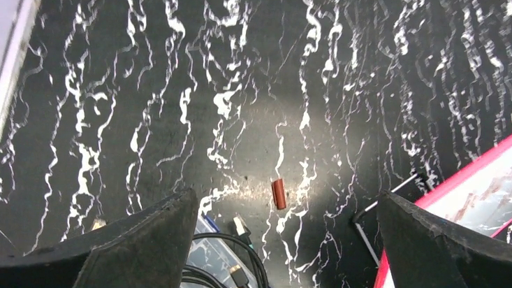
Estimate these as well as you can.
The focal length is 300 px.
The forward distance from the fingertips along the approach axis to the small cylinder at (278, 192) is 151 millimetres.
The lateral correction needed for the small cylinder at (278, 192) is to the left.
